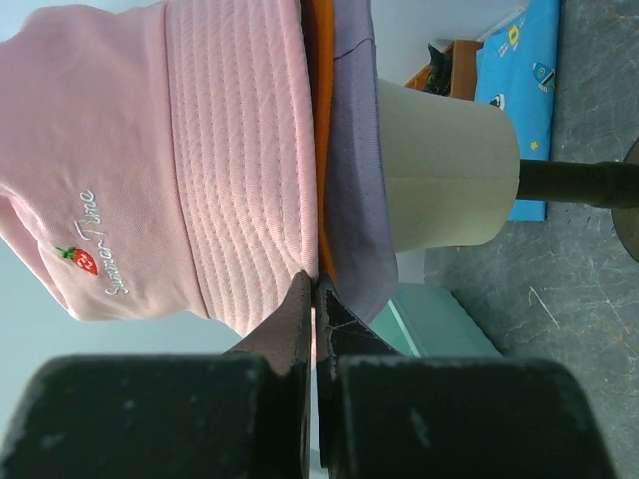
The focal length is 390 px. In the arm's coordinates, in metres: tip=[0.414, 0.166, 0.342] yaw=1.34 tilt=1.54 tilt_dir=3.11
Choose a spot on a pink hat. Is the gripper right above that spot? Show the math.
Pink hat: at (158, 162)
Spot straight below the gripper: (378, 288)
Gap right in the picture ≈ 0.003 m
Gap up in the picture ≈ 0.048 m
Picture right, in the arm's axes = (cos(yaw), sin(yaw)) = (cos(1.34), sin(1.34)) = (0.229, 0.973)
Picture up, in the arm's axes = (-sin(yaw), cos(yaw)) = (-0.973, 0.229)
Move = gap right × picture right + gap up × picture up = 0.003 × (0.229, 0.973) + 0.048 × (-0.973, 0.229) = (-0.046, 0.014) m
New position = tip + move = (0.414, 0.166) + (-0.046, 0.014) = (0.368, 0.180) m
Distance to move = √((-0.046)² + 0.014²) = 0.048 m
Lined up (within 0.02 m)? 0.048 ≥ 0.02, so no
